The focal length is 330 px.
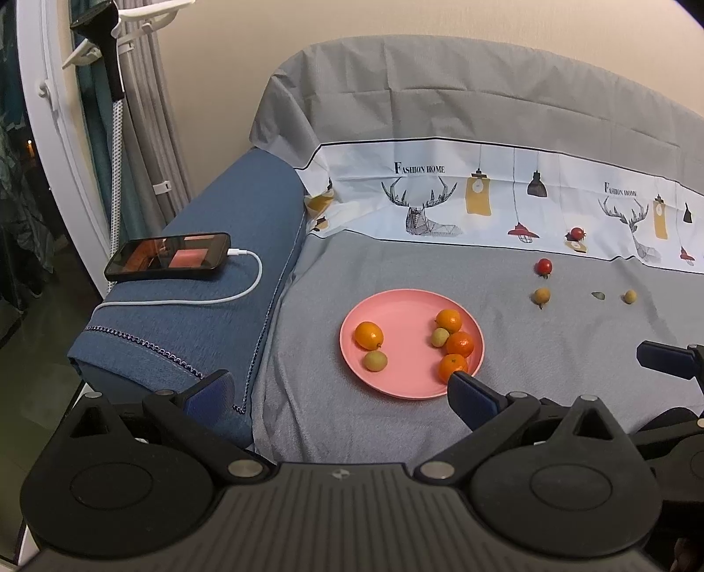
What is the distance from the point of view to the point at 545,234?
2.146 ft

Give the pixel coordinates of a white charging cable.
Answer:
[197,302]

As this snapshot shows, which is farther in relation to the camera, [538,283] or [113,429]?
[538,283]

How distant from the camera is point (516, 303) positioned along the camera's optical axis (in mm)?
504

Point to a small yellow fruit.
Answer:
(631, 296)

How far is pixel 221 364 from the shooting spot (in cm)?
31.6

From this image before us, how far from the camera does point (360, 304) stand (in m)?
0.485

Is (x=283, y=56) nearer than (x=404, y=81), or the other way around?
(x=404, y=81)

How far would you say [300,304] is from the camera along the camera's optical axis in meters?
0.503

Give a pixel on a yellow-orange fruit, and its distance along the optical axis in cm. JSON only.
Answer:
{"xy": [542, 296], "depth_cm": 48.8}

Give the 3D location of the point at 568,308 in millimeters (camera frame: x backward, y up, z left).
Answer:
(-481, -25, -399)

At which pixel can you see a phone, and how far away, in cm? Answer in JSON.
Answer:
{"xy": [169, 257], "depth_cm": 35.3}

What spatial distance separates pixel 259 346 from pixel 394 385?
18.4 centimetres

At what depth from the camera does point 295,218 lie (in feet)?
2.069

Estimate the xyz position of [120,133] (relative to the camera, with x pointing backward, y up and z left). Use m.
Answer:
(-0.561, 0.374, 0.517)

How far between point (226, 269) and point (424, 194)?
0.537 m

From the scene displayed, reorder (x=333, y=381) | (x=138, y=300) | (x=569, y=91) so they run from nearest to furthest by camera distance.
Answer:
(x=138, y=300)
(x=333, y=381)
(x=569, y=91)

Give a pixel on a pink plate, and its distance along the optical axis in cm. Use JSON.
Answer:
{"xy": [405, 387], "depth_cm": 39.8}

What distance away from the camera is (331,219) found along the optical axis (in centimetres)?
73.3

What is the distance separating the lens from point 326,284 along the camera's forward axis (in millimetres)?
548

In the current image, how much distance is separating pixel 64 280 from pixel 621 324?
5.978ft

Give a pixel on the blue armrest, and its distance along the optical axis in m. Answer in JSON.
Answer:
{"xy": [210, 281], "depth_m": 0.352}

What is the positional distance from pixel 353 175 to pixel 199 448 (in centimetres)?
75.9
